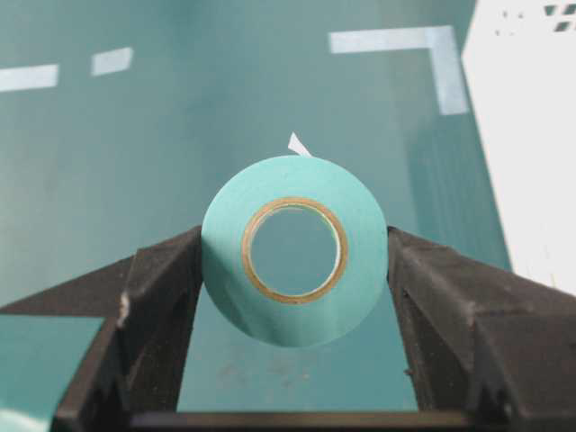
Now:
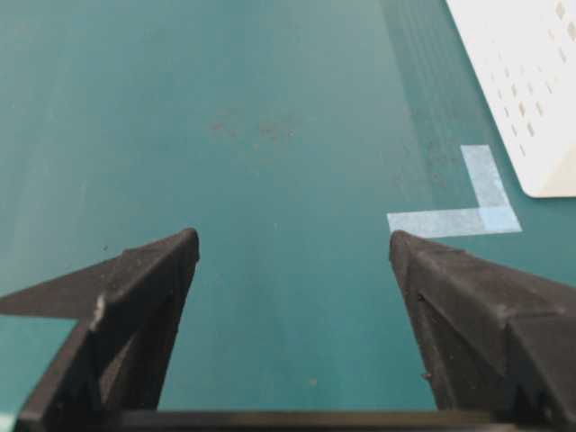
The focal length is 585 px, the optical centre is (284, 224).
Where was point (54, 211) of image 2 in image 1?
out of view
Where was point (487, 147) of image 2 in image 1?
hidden
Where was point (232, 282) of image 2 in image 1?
out of view
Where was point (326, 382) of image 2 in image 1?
out of view
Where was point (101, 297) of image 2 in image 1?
on the gripper
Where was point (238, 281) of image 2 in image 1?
out of view
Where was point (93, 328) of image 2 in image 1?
on the gripper
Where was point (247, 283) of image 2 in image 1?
out of view
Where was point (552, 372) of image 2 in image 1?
on the gripper
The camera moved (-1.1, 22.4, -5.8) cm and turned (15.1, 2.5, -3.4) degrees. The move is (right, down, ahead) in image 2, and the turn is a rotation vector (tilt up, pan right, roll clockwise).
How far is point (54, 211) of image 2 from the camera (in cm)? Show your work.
Same point in image 1: out of view, so can't triangulate
Estimated depth ≈ 31.1 cm
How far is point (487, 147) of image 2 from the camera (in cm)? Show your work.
Same point in image 1: hidden, so can't triangulate
Estimated depth ≈ 35.9 cm
